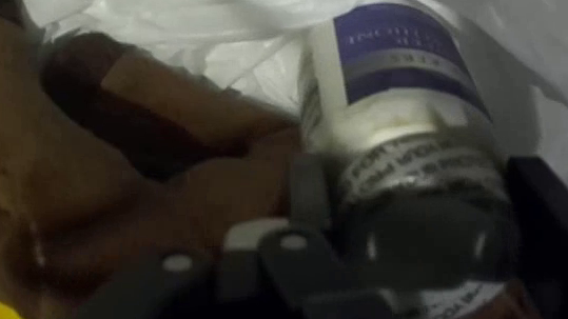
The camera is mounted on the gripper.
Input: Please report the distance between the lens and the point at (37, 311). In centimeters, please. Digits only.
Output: 18.8
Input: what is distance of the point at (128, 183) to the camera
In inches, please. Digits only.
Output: 7.2
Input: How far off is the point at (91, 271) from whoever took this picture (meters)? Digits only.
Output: 0.175
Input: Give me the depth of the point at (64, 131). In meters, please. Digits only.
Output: 0.186
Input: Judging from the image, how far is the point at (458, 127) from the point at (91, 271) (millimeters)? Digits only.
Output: 87
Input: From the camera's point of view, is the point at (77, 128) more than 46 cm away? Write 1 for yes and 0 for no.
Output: 0
